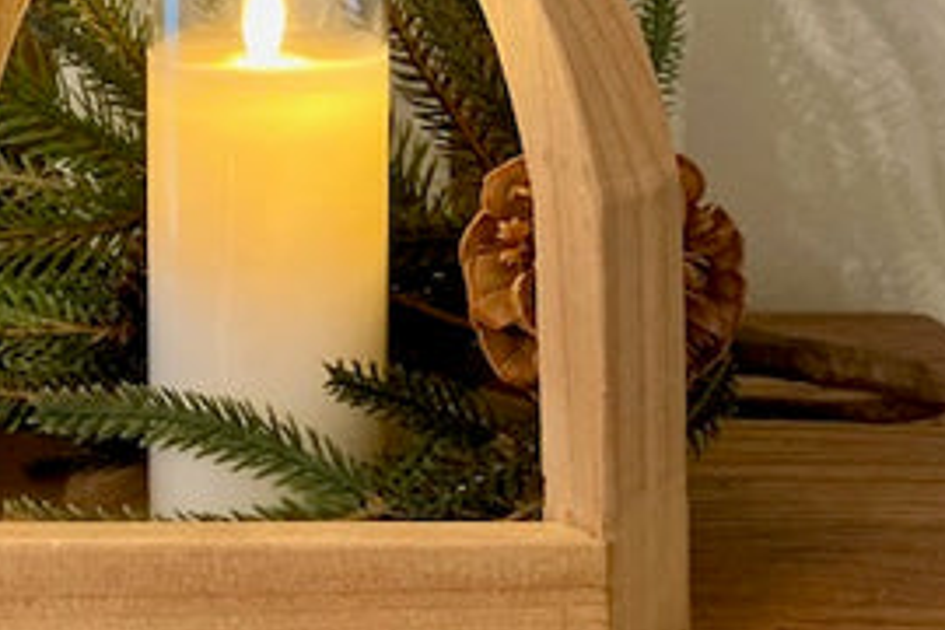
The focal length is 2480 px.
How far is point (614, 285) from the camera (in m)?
0.59
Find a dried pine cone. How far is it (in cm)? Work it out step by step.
Location: (516, 274)
Opposite edges: (463, 271), (740, 274)
Span in the image = √((740 − 463)² + (274 − 271)²) = 277 px
Actual span ≈ 7.5 cm
Distance from the camera = focal length × actual span ÷ span in the image = 2480 × 7.5 ÷ 277 = 67.1 cm
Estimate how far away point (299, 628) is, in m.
0.58
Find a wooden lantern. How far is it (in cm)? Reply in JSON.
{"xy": [565, 92], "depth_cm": 59.3}
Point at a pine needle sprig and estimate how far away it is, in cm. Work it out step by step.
Location: (211, 439)
Opposite edges: (36, 397), (369, 481)
Span in the image = √((369 − 36)² + (481 − 397)²) = 343 px
Actual span ≈ 8.6 cm
Distance from the camera = focal length × actual span ÷ span in the image = 2480 × 8.6 ÷ 343 = 62.2 cm
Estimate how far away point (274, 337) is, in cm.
64.3
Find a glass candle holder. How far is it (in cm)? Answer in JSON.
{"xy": [267, 127], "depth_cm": 63.6}
